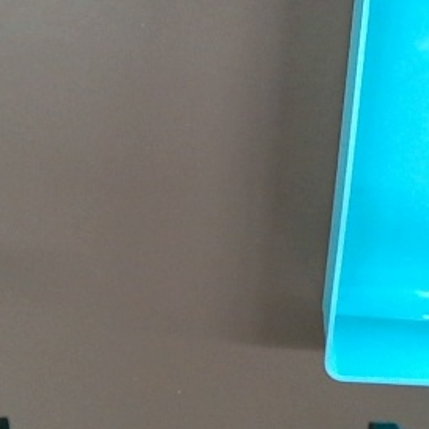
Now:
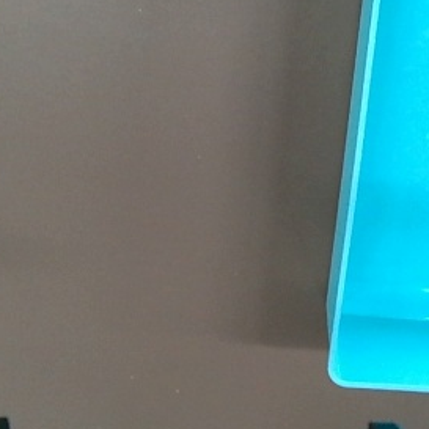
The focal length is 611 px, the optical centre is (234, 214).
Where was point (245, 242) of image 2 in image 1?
[244, 246]
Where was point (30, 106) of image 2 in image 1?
[37, 116]
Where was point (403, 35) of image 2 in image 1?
[392, 47]
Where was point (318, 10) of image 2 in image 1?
[311, 24]
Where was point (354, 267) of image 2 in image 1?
[349, 270]
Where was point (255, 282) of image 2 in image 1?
[253, 284]
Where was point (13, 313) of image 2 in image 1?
[19, 317]
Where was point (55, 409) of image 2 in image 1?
[60, 411]
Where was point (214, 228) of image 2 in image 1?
[214, 233]
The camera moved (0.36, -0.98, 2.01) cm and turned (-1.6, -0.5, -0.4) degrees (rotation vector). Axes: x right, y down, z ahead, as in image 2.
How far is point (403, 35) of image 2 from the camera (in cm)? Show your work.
Same point in image 1: (392, 47)
Lens distortion: small
Corrected for the turn = (392, 47) rotated by (1.6, 0.5, 0.4) degrees = (400, 29)
Shift in y = 29 − 35 = -6 px, too small to triangulate
Estimated depth ≈ 45.6 cm
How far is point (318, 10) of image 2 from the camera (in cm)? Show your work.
Same point in image 1: (311, 24)
Lens distortion: small
Corrected for the turn = (311, 24) rotated by (1.6, 0.5, 0.4) degrees = (319, 5)
Shift in y = 5 − 10 = -5 px, too small to triangulate
Estimated depth ≈ 45.4 cm
